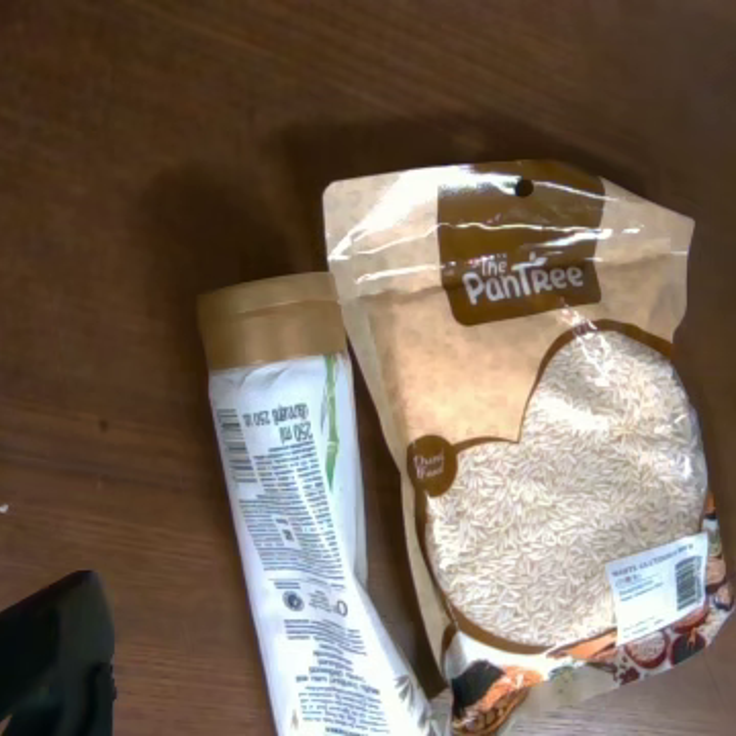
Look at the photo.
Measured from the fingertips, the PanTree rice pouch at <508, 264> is 7.7 in away.
